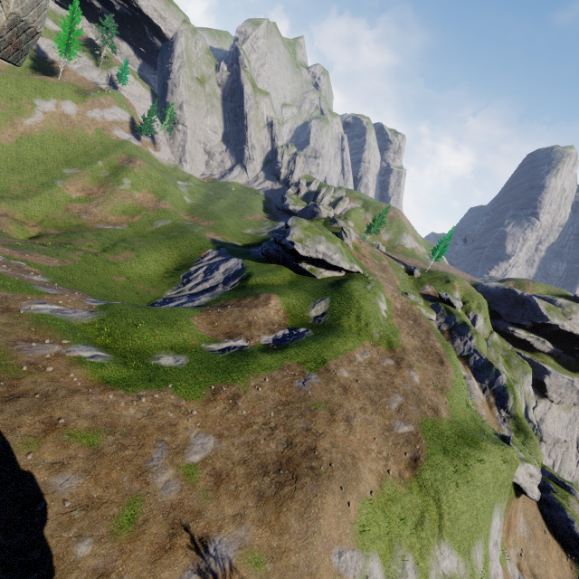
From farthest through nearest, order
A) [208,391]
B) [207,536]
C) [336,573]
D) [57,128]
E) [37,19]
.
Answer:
[57,128] → [208,391] → [336,573] → [207,536] → [37,19]

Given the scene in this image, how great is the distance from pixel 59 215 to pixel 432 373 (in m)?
59.8

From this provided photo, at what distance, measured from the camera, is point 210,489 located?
14500 millimetres

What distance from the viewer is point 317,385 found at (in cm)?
2322

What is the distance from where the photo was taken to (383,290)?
140 feet

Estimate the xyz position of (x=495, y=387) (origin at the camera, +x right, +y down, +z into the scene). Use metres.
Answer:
(26.93, 12.84, 37.88)

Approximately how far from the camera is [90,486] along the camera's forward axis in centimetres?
1225

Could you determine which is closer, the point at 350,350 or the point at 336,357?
the point at 336,357

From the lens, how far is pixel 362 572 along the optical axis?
14.8 metres

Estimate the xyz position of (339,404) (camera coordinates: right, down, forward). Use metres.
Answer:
(3.85, 8.84, 22.19)

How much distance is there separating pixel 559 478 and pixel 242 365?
116ft

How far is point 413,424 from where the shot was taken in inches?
904

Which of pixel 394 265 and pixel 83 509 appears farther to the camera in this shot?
pixel 394 265

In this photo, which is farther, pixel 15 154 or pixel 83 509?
pixel 15 154

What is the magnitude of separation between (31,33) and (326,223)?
193 feet

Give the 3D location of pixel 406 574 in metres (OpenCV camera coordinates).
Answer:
(6.62, 16.13, 16.36)

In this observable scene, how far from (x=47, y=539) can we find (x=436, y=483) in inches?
840

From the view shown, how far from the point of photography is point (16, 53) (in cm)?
435

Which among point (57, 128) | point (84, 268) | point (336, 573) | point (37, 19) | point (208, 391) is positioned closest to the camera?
point (37, 19)

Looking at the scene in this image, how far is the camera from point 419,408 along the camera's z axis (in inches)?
975

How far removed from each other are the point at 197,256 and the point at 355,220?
42.9m

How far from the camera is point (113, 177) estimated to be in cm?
5766

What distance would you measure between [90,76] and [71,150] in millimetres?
27880
